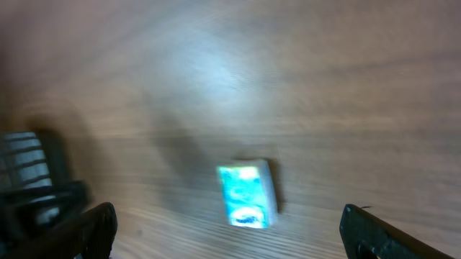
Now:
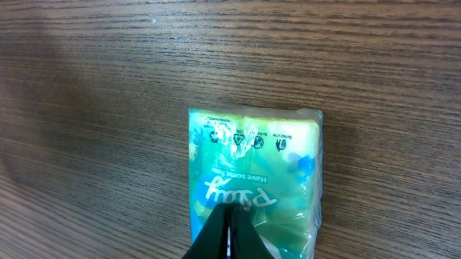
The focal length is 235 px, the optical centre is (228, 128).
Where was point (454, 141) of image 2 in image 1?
[309, 164]
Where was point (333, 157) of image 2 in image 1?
[275, 175]
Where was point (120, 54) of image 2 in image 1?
[189, 143]
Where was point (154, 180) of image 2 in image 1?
[212, 194]
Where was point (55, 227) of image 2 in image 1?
[170, 226]
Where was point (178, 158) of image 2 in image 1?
[219, 183]
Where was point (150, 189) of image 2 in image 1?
[211, 199]
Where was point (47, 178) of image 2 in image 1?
[164, 201]
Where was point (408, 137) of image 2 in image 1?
[296, 164]
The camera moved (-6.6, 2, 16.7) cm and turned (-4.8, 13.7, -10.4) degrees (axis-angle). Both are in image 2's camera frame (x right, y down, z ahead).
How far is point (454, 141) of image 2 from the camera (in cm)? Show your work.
In image 1: (309, 164)
Lens distortion: small
Without the rotation = (309, 164) rotated by (4.8, -13.7, 10.4) degrees = (244, 151)
Parallax in x = 244 − 454 = -210 px
Pixels from centre = 244 − 228 = 16 px
Depth = (focal length × move right − pixels from centre × move ahead) / parallax = (235 × (-6.6) − 16 × 16.7) / (-210) = (-1551 − 267.2) / (-210) = -1818.2 / (-210) = 8.7 cm
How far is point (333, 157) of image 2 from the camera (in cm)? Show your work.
In image 1: (275, 175)
Lens distortion: small
Without the rotation = (275, 175) rotated by (4.8, -13.7, 10.4) degrees = (211, 157)
Parallax in x = 211 − 333 = -122 px
Pixels from centre = 211 − 228 = -17 px
Depth = (focal length × move right − pixels from centre × move ahead) / parallax = (235 × (-6.6) − (-17) × 16.7) / (-122) = (-1551 − (-283.9)) / (-122) = -1267.1 / (-122) = 10.4 cm
